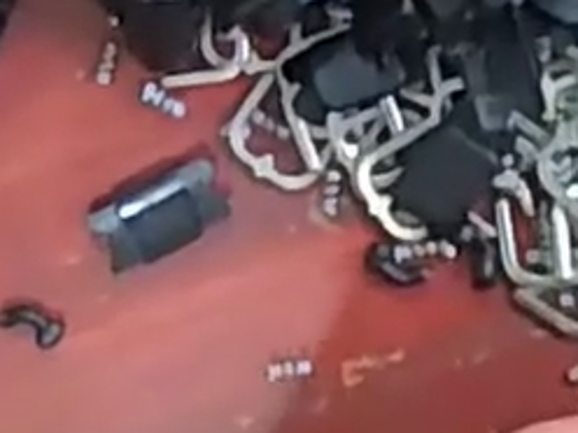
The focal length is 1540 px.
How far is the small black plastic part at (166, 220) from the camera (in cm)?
27.9
